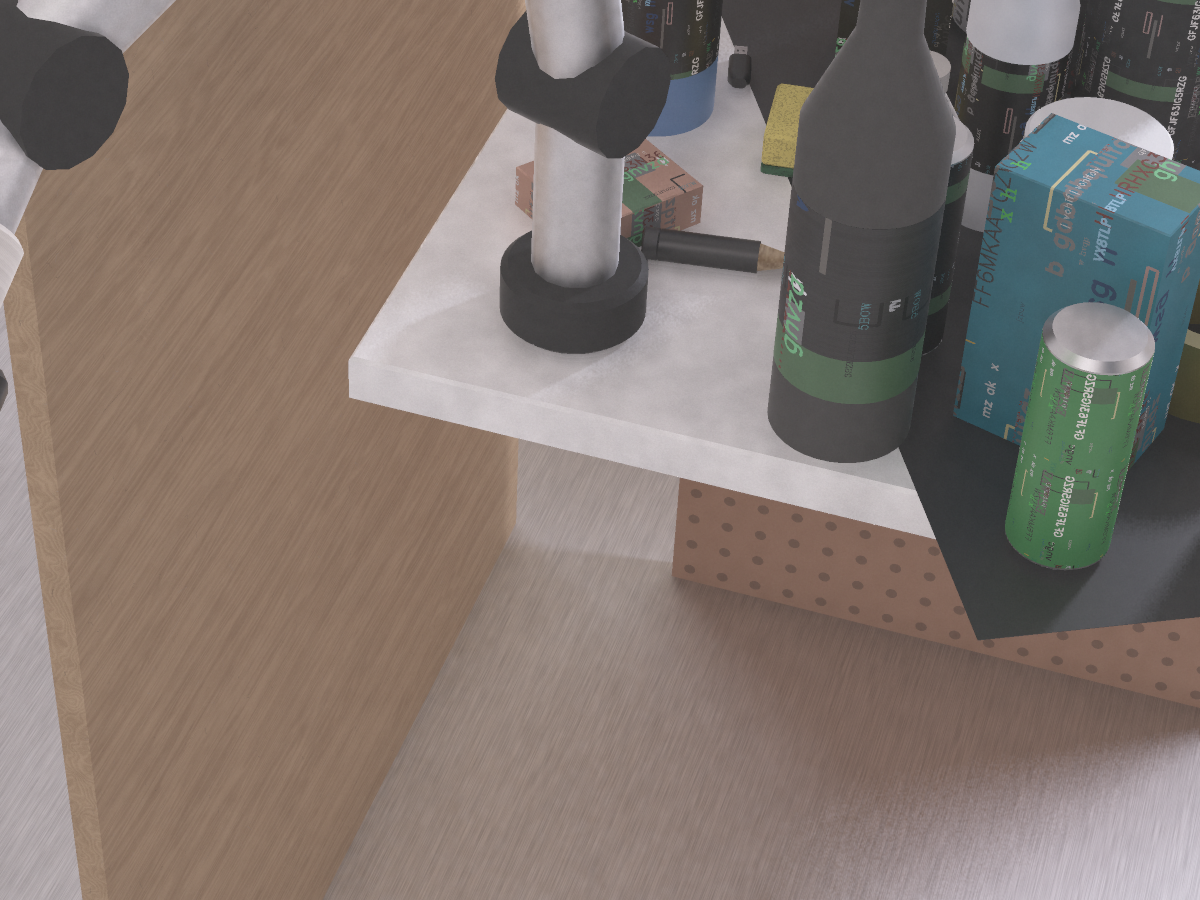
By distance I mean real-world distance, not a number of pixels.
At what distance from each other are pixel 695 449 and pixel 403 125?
0.709 metres

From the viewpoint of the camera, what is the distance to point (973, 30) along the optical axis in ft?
4.826

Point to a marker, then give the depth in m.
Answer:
(709, 250), 1.489 m

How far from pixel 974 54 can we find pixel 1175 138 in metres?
0.130

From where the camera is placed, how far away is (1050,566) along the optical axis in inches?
51.89

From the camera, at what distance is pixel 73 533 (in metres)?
1.588

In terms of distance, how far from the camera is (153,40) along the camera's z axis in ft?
5.027

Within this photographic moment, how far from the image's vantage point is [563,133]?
4.459 feet

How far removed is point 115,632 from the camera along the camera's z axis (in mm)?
1692

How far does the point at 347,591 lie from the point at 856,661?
60.7 cm

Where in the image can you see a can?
(1078, 434)

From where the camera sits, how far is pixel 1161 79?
1.481 m

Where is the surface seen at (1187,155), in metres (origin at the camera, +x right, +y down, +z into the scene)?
(0.336, -0.168, 1.519)

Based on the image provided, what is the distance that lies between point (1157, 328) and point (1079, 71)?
26.1 cm

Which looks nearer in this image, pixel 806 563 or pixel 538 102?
pixel 538 102

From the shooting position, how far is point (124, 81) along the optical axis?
1.140m

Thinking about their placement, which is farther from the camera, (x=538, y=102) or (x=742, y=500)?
(x=742, y=500)

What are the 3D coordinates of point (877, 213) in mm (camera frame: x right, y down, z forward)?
(133, -113, 1274)

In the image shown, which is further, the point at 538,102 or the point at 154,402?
the point at 154,402
